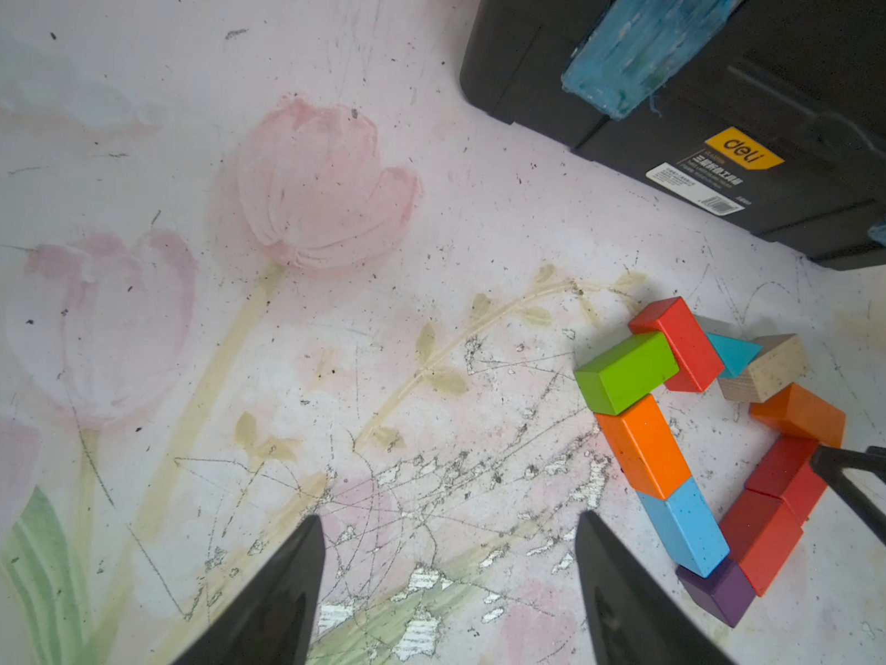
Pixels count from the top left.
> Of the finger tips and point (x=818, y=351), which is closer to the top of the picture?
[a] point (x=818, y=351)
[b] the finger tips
a
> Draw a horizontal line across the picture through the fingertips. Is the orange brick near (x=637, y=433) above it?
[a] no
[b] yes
b
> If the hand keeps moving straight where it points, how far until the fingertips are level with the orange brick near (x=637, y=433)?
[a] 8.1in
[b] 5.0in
b
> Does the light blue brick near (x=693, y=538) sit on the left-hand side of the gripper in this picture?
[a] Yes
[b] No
b
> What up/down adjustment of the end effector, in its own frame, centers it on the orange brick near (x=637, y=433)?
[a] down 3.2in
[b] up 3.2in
a
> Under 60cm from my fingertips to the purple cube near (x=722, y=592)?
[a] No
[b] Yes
b
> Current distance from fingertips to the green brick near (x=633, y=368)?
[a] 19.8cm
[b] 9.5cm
a
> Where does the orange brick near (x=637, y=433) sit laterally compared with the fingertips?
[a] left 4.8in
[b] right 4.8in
b
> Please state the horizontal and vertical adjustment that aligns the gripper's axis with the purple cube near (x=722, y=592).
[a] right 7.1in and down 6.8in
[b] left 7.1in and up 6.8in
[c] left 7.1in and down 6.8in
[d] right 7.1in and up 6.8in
a
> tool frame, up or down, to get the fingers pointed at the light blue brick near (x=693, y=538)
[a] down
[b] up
a
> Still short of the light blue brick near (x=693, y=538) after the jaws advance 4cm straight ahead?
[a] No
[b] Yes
b
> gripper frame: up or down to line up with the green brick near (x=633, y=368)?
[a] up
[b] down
b
